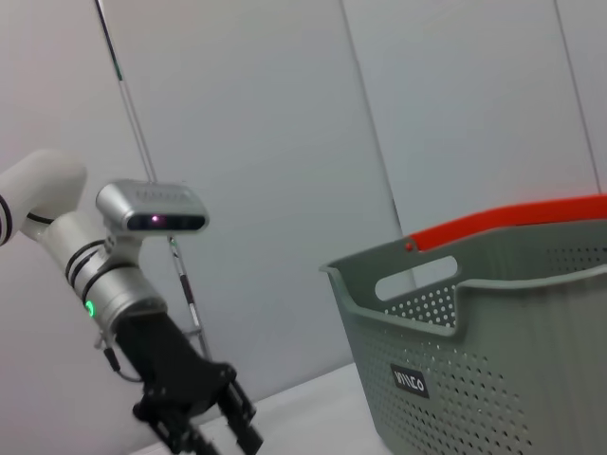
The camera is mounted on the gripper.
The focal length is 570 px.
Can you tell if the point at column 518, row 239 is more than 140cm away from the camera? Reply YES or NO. NO
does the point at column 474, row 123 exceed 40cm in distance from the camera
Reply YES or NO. YES
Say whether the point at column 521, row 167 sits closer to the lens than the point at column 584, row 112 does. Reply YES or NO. NO
